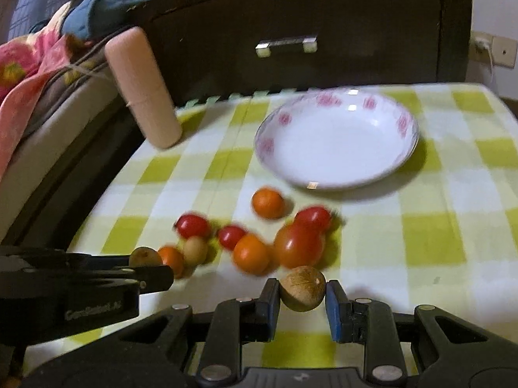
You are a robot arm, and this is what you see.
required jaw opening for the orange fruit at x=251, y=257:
32 mm
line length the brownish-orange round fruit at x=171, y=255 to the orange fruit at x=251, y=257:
78 mm
